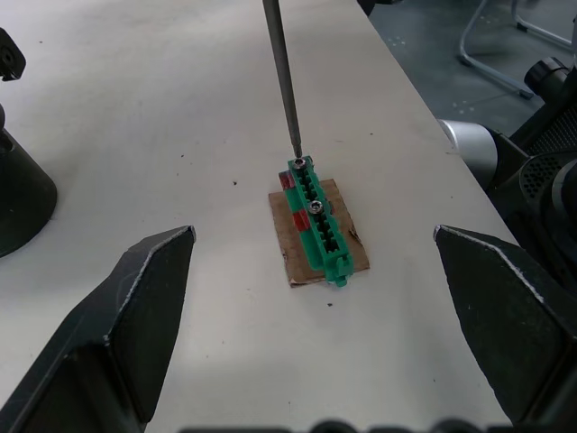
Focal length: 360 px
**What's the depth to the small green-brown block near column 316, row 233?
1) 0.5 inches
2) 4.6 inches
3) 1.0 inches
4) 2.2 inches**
2

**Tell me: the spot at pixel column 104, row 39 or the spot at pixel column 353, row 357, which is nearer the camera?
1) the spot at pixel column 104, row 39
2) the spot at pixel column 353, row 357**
2

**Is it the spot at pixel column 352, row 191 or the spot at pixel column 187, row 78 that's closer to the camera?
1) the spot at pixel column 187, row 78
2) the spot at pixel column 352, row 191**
2

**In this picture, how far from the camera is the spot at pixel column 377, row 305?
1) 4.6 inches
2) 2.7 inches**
1

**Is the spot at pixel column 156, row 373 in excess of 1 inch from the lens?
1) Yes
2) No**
1

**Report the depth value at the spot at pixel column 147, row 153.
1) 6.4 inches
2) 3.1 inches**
1

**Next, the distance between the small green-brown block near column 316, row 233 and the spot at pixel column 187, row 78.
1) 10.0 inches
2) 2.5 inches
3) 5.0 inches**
3

